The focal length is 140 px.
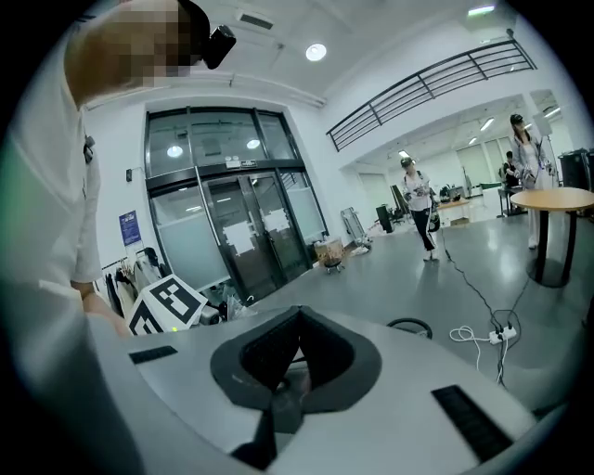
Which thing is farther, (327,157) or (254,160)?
(327,157)

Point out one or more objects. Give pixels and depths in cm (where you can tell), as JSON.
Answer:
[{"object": "papers", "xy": [239, 237], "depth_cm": 244.4}, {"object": "glass doors", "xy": [242, 209]}]

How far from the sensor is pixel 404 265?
1886 millimetres

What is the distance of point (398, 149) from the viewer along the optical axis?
354.8 centimetres

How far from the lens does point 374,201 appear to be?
5.465 metres

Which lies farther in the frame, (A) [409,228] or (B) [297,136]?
(A) [409,228]

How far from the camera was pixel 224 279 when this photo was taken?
223.1 cm

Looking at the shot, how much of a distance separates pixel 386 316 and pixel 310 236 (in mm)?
2475

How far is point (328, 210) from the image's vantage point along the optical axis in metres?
3.479

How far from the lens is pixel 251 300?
2.335 metres

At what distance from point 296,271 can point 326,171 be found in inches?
107.97

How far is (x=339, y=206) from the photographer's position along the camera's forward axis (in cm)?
371.5

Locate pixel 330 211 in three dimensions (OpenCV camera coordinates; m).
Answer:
(0.798, -0.633, 3.491)

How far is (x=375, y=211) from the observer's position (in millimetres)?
5351

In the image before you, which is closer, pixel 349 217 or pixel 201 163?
pixel 201 163

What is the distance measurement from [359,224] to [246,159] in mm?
3395

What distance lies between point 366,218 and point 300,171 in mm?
2712

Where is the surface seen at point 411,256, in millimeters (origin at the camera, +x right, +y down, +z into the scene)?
(1946, 341, 2054)
